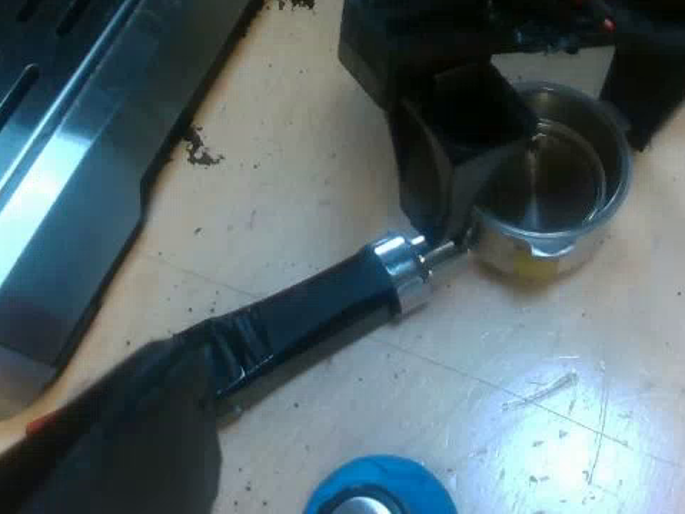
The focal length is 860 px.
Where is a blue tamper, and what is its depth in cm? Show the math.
Location: (383, 490)
Edges: (319, 484), (442, 484)
Size in the image = 442 − 319 = 123 px
Real size ≈ 3.8 cm
Depth = focal length × real size ÷ size in the image = 860 × 3.8 ÷ 123 = 26.6 cm
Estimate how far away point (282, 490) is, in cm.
28.1
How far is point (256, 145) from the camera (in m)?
0.329
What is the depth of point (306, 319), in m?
0.276
